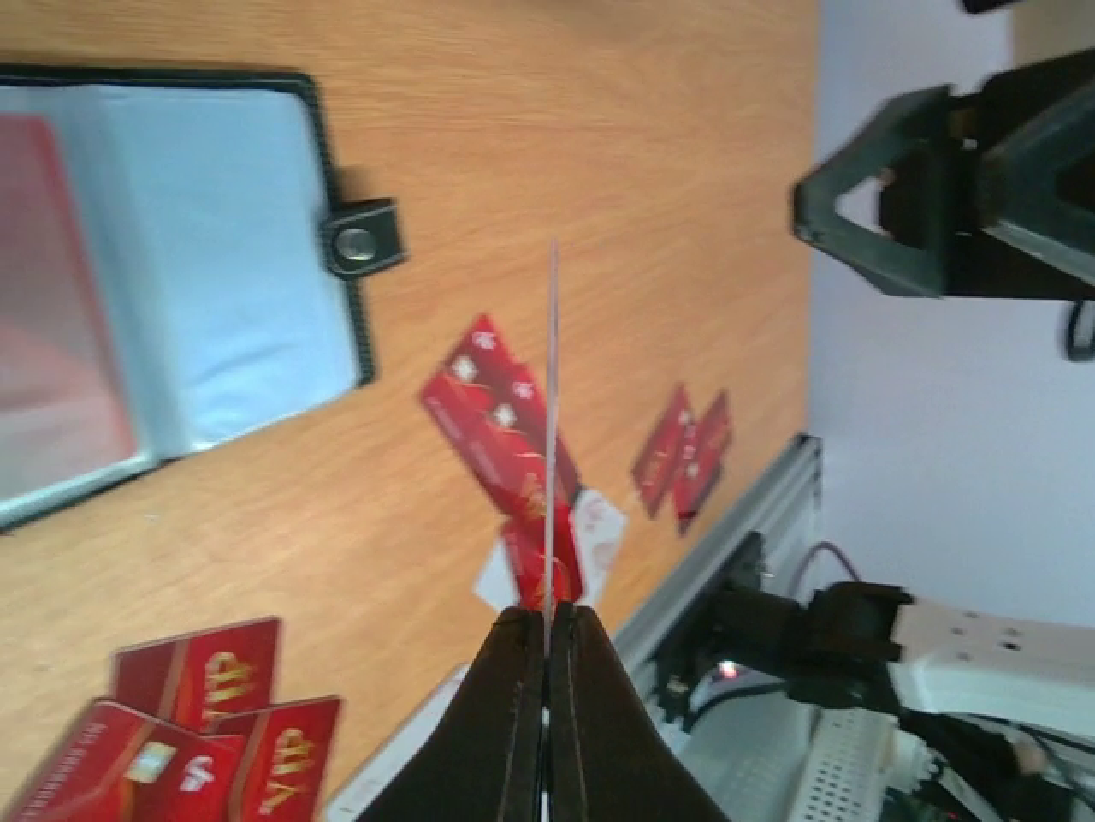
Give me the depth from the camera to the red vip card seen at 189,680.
Looks like 207 millimeters.
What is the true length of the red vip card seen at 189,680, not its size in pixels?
49 millimeters, roughly.
